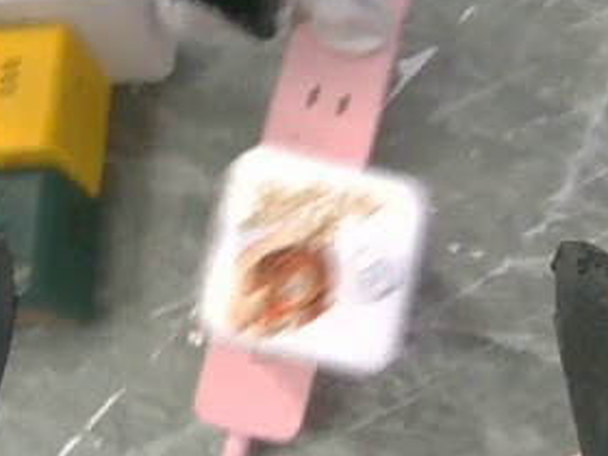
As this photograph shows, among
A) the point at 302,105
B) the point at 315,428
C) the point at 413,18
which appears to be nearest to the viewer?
the point at 302,105

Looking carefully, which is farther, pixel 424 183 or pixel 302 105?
pixel 424 183

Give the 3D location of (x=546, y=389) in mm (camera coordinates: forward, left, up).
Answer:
(403, -102, -67)

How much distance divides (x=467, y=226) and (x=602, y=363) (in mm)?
303

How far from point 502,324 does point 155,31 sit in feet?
0.658

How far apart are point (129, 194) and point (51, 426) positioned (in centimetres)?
11.0

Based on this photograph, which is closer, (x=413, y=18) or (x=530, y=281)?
(x=530, y=281)

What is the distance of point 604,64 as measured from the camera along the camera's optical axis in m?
0.438

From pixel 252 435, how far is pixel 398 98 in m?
0.170

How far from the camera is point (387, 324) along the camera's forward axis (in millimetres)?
259

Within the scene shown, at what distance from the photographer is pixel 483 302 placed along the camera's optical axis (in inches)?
16.37

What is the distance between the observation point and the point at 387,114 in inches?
17.52

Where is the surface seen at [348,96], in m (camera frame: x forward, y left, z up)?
(0.383, -0.018, 0.054)

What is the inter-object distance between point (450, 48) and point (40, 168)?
19.9 centimetres

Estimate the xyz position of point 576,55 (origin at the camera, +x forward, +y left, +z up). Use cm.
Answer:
(44.1, -13.0, 8.2)

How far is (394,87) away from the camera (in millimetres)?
448

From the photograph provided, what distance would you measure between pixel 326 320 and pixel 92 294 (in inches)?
7.89

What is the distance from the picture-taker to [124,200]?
1.473 ft

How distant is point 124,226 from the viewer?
0.445m

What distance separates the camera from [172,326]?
430 millimetres

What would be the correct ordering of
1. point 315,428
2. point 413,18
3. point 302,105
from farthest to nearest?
point 413,18 → point 315,428 → point 302,105

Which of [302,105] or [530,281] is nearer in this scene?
[302,105]

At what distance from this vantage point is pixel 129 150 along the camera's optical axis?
456mm
